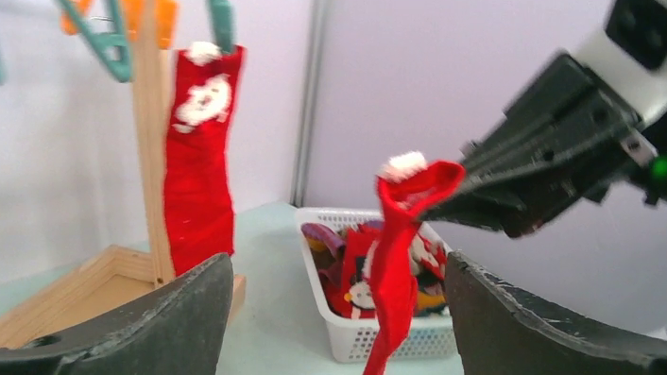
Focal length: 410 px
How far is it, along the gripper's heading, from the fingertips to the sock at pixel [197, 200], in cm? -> 17.4 cm
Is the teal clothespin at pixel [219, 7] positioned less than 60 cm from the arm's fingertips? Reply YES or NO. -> YES
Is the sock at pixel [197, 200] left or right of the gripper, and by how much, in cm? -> left 13.6 cm
